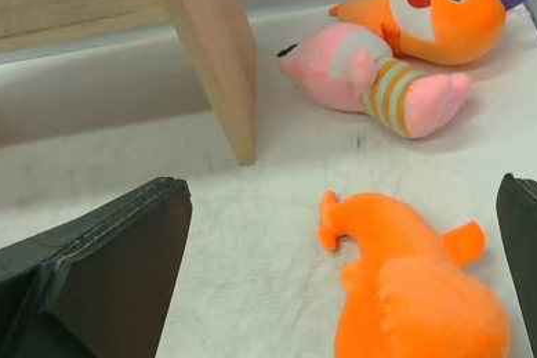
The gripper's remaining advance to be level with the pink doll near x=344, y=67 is 31.2 centimeters.
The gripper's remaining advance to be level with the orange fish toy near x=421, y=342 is 3.1 centimeters.
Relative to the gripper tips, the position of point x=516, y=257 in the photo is lower.
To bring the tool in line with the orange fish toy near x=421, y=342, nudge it right.
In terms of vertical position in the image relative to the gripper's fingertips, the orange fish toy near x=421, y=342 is further down.
